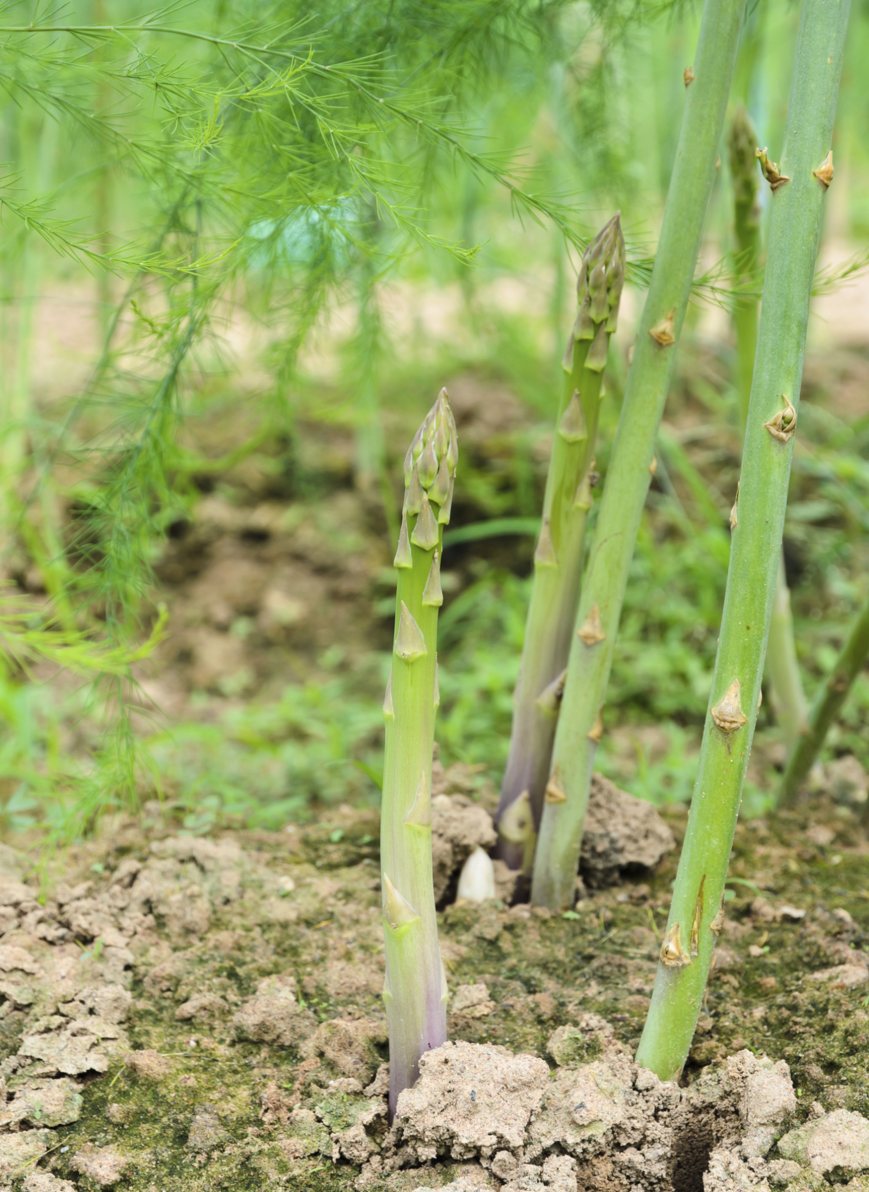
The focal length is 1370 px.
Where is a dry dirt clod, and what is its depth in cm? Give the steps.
Pixel: (470, 1100)
Endpoints: (393, 1129), (548, 1071)
Apparent size = sqrt((548 - 393)**2 + (1129 - 1071)**2) = 165 px
Actual size ~ 4.1 cm
Depth = focal length * actual size / apparent size = 1370 * 4.1 / 165 = 34.0 cm
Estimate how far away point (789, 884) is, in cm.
45.1
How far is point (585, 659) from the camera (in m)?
0.40
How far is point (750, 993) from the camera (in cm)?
39.2
